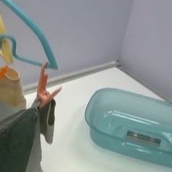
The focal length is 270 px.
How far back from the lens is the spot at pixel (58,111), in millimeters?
862 mm.
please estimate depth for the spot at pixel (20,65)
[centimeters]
90.4 cm.
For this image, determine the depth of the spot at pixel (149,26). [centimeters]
104.5 cm.
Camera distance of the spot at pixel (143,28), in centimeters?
107.3 cm.
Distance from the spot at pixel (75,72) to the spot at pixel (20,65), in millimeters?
236 mm.
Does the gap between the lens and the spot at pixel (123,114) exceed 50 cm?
Yes.
